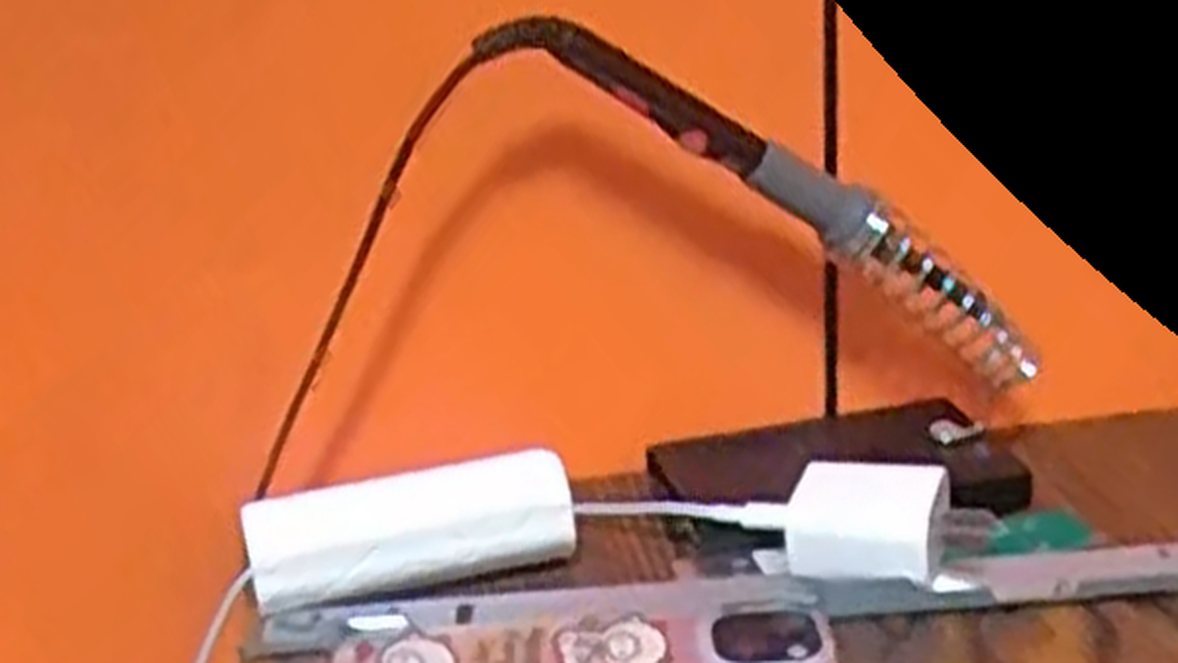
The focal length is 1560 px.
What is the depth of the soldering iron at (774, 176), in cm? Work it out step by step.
Edges: (502, 22), (1038, 366)
Real span across the view ≈ 20.1 cm
Apparent span = √((1038 - 502)² + (366 - 22)²) = 637 px
Depth = focal length × real span / apparent span = 1560 × 20.1 / 637 = 49.2 cm
